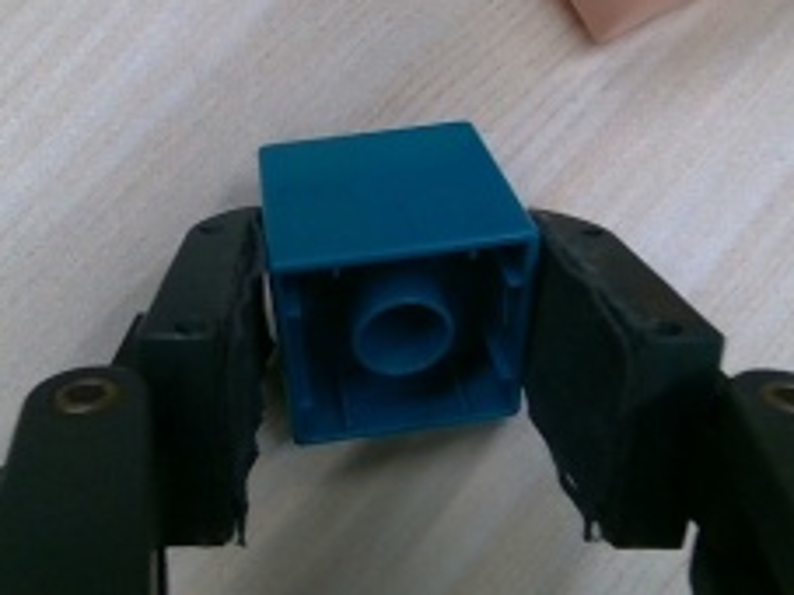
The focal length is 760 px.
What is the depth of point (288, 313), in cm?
8.2
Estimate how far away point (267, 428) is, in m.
0.11
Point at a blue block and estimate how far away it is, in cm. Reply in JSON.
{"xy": [403, 239], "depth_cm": 8.2}
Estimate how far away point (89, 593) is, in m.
0.05
